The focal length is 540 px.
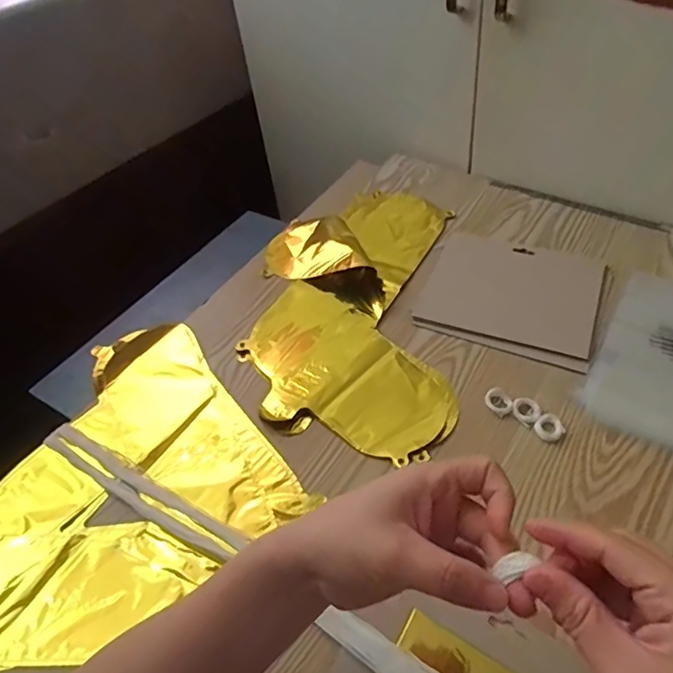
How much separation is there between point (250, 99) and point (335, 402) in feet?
2.608

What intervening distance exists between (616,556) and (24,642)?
451 millimetres

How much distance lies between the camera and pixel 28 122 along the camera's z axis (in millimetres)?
878

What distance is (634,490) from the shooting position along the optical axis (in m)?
0.465

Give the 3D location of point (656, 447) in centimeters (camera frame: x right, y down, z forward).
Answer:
(29.4, 10.2, 49.1)

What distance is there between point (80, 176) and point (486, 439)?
0.870 metres

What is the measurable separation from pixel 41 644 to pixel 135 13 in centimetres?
90.4

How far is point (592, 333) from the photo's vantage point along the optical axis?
1.914 feet

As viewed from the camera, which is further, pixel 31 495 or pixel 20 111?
pixel 20 111

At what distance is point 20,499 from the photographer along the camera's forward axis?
0.519m

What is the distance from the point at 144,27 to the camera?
3.021ft

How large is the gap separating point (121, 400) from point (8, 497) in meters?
0.135

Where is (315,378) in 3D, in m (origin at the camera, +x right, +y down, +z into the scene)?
(-0.022, 0.044, 0.578)

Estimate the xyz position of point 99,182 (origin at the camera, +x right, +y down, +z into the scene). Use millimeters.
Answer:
(-436, -284, 1015)

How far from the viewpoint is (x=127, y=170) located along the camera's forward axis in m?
1.051

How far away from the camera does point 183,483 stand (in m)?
0.515

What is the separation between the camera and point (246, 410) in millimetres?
561

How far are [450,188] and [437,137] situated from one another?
3.35 inches

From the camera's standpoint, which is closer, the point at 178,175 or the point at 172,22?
the point at 172,22

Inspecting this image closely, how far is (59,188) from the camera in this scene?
3.243 feet

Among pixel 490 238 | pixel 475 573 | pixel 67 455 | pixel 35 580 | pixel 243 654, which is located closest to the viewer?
pixel 475 573

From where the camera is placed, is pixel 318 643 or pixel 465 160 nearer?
pixel 318 643

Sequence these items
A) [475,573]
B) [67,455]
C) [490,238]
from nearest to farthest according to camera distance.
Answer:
[475,573] → [67,455] → [490,238]
